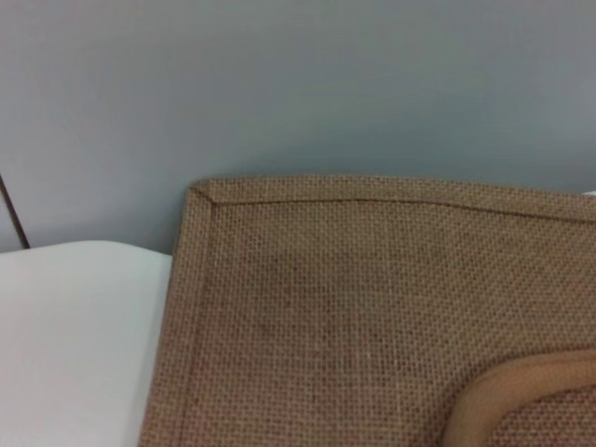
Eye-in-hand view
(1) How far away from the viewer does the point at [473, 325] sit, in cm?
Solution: I'd estimate 21.6cm.
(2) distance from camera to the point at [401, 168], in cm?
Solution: Somewhere near 26.4cm.
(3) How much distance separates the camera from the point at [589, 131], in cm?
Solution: Close to 27.1cm.
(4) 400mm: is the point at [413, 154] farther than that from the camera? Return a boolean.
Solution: False
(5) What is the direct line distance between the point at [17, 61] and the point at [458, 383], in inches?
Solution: It's about 7.5in.
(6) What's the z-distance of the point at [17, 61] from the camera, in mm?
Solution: The point at [17, 61] sits about 197mm away.
